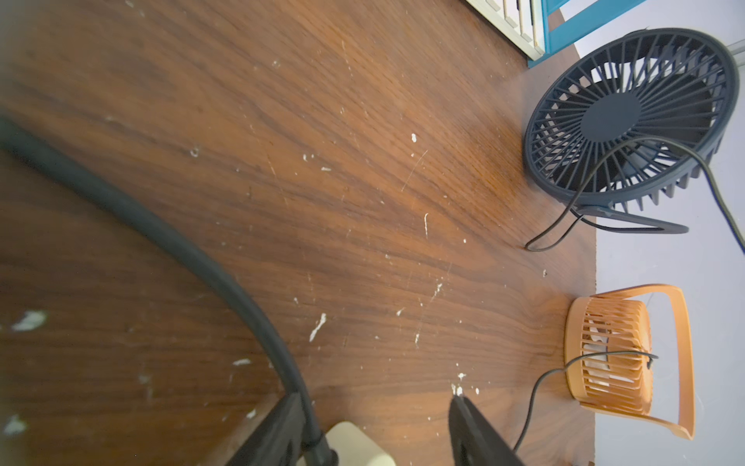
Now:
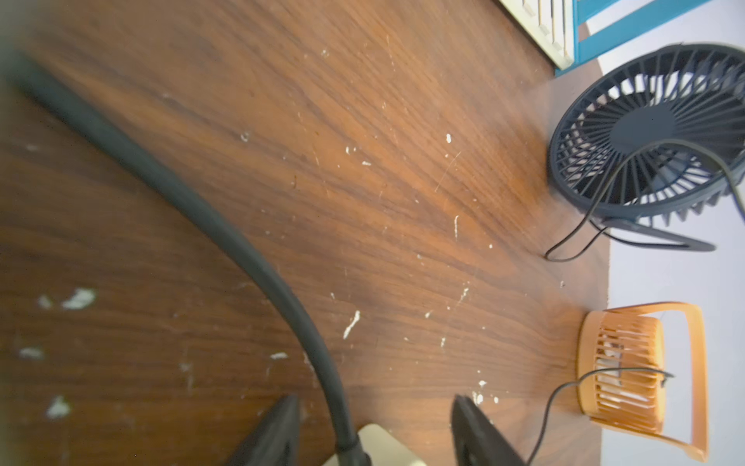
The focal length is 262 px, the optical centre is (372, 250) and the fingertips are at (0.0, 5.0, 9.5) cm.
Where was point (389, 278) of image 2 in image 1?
[356, 280]
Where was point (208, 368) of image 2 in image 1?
[168, 378]
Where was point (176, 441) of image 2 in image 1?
[138, 450]
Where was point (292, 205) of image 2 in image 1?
[248, 215]
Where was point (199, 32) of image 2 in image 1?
[140, 54]
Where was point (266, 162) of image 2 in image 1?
[219, 175]
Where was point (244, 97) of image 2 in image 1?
[192, 113]
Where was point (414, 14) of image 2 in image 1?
[371, 17]
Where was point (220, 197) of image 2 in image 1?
[173, 213]
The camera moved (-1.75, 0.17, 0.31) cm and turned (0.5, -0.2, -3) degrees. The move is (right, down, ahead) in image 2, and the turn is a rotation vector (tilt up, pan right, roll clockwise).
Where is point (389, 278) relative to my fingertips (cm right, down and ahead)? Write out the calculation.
Same point in image 1: (356, 280)
Lens distortion: small
With the camera's turn undone = (356, 280) rotated by (-0.5, 0.2, 3) degrees = (355, 281)
Parallax in x = 355 - 389 = -34 px
Pixels from centre = 355 - 372 = -17 px
Depth = (focal length * move right - pixels from centre * move ahead) / parallax = (262 * (-1.75) - (-17) * 0.31) / (-34) = (-458.5 - (-5.27)) / (-34) = -453.23 / (-34) = 13.3 cm
Right of the camera = (x - centre x) * depth / focal length = (389 - 372) * 13.3 / 262 = 0.9 cm
Down from the camera = (y - centre y) * depth / focal length = (278 - 250) * 13.3 / 262 = 1.4 cm
From the fingertips = (right, down, depth) - fingertips = (0.9, 1.4, 13.3) - (0.0, 5.0, 9.5) = (0.9, -3.6, 3.8) cm
Between the fingers? no
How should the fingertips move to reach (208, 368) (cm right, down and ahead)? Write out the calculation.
Same point in image 1: (168, 378)
Lens distortion: small
With the camera's turn undone = (168, 378) rotated by (-0.5, 0.2, 3) degrees = (162, 370)
Parallax in x = 162 - 208 = -46 px
Pixels from centre = 162 - 372 = -210 px
Depth = (focal length * move right - pixels from centre * move ahead) / parallax = (262 * (-1.75) - (-210) * 0.31) / (-46) = (-458.5 - (-65.1)) / (-46) = -393.4 / (-46) = 8.6 cm
Right of the camera: about -5.4 cm
Down from the camera: about 3.6 cm
From the fingertips = (right, down, depth) - fingertips = (-5.4, 3.6, 8.6) - (0.0, 5.0, 9.5) = (-5.4, -1.4, -0.9) cm
Between the fingers? no
